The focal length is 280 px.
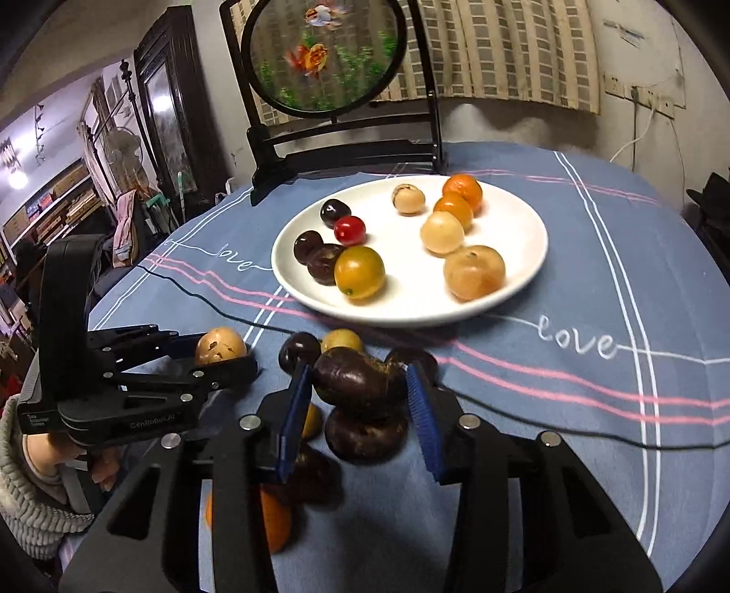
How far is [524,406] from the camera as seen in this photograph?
0.13m

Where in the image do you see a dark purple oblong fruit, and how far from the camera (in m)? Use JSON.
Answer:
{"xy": [356, 381], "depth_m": 0.110}

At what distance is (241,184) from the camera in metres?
1.10

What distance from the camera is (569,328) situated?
0.517ft

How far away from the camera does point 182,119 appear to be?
1.05 m

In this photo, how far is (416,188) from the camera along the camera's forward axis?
304 millimetres

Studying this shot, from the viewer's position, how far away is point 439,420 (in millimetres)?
77

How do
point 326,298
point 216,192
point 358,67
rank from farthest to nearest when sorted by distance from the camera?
point 216,192
point 358,67
point 326,298

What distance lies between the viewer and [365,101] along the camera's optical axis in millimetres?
366

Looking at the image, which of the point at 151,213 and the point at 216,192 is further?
the point at 151,213

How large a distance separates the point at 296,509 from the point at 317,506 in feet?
0.04

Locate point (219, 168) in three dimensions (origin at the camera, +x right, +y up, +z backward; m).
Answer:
(-0.830, 0.758, -1.360)

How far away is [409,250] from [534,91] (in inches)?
30.74

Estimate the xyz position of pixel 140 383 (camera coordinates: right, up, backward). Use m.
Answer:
(-0.121, -0.047, -0.112)

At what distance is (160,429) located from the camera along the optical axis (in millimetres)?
101

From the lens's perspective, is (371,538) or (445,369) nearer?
(371,538)

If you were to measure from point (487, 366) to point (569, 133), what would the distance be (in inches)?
40.45

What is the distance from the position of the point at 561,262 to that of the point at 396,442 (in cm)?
20.5
